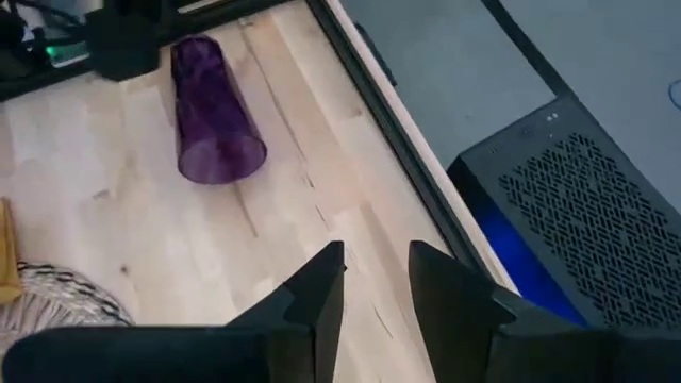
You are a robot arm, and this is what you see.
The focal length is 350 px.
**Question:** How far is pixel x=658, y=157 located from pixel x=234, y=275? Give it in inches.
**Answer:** approximately 59.5 inches

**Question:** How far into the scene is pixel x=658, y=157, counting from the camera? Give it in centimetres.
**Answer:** approximately 120.8 centimetres

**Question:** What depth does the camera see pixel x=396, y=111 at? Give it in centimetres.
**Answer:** approximately 41.9 centimetres

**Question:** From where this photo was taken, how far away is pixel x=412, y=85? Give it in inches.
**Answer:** approximately 51.4 inches

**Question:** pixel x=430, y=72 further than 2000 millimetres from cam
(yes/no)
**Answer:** no

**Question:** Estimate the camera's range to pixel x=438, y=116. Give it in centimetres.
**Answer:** approximately 126.2 centimetres

